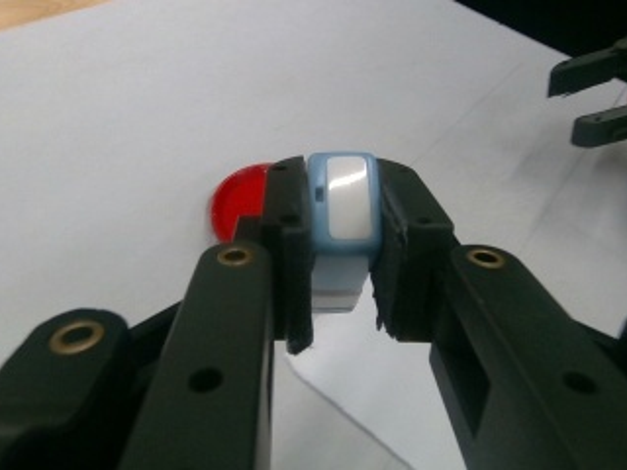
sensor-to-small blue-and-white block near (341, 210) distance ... 10 cm
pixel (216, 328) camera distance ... 6 cm
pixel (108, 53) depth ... 32 cm
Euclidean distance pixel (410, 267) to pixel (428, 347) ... 15 cm
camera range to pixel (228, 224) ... 23 cm
